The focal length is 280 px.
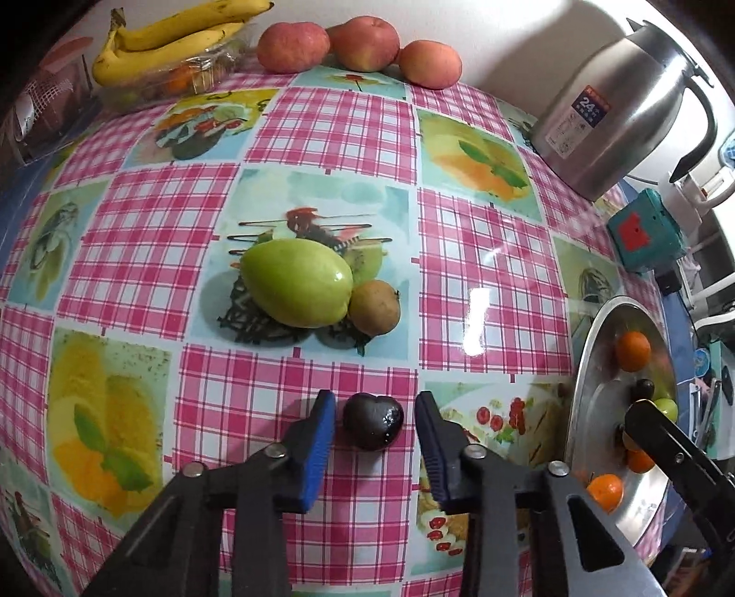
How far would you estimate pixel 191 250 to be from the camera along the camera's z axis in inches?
5.31

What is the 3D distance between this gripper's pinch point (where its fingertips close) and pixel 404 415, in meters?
0.02

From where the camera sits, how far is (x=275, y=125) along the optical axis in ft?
0.56

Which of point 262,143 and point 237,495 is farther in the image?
point 262,143

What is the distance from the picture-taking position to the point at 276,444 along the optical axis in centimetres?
7.9

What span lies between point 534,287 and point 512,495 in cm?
16.0

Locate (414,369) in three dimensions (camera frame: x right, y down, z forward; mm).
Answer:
(22, 24, 143)

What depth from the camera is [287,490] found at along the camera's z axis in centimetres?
6.4

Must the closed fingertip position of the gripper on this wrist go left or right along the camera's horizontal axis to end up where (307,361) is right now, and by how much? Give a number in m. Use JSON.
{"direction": "left", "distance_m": 0.031}

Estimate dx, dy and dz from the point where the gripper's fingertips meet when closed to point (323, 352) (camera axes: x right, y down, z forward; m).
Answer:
(-0.024, -0.021, 0.006)

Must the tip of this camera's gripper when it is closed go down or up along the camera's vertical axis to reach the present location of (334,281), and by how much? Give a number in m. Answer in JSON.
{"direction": "up", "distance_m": 0.052}

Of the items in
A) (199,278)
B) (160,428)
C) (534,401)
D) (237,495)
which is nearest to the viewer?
(237,495)

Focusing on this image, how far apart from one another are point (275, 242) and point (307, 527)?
135 millimetres

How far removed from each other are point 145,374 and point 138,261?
0.07 metres

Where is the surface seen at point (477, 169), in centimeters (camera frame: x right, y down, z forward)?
(8.8, -12.9, 19.9)

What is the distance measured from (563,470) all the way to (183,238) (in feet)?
0.68

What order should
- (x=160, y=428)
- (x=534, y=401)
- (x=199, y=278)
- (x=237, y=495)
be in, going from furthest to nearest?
1. (x=534, y=401)
2. (x=199, y=278)
3. (x=160, y=428)
4. (x=237, y=495)

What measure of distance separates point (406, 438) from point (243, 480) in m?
0.09

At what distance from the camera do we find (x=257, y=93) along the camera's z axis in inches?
7.17

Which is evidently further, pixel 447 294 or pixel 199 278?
pixel 447 294

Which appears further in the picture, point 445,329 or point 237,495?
point 445,329

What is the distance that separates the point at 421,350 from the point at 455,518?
0.10m

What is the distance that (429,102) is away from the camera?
22.3cm

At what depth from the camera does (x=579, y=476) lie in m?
0.14

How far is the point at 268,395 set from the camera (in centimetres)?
12.5

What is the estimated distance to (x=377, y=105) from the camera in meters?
0.20

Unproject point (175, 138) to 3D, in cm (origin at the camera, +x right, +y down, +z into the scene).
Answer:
(-16.2, -15.2, 15.1)
